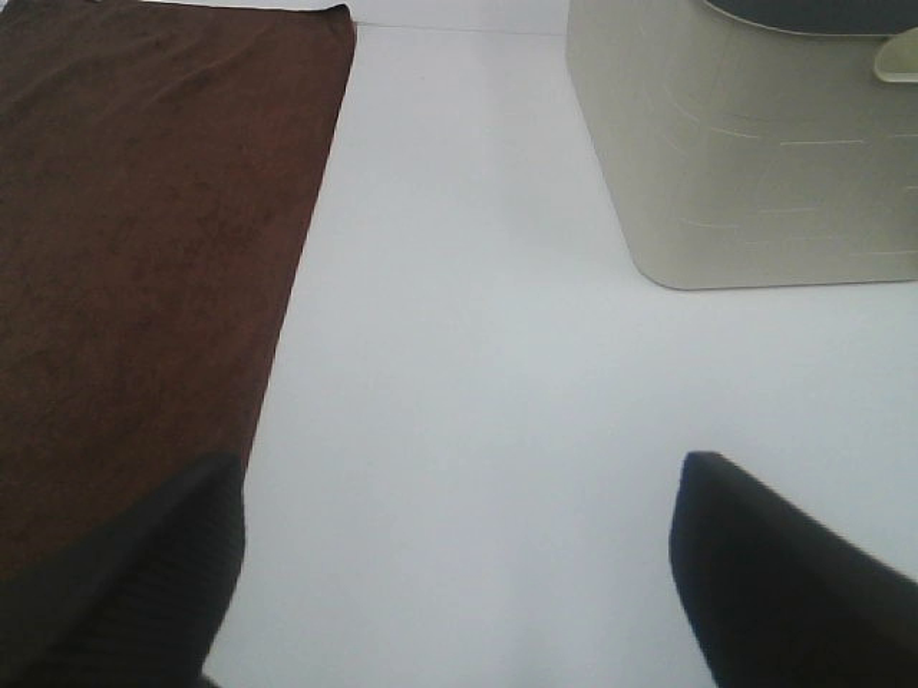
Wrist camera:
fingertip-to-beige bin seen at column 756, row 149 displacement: 16 centimeters to the right / 2 centimeters up / 27 centimeters forward
